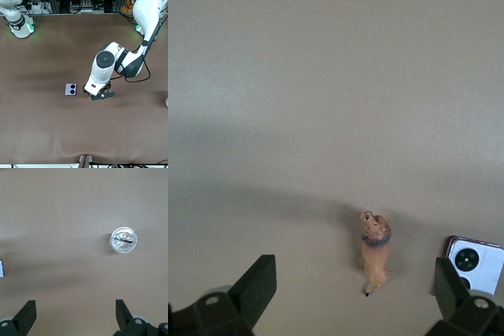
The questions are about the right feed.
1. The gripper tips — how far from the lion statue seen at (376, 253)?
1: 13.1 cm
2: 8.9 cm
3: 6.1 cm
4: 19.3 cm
1: 13.1 cm
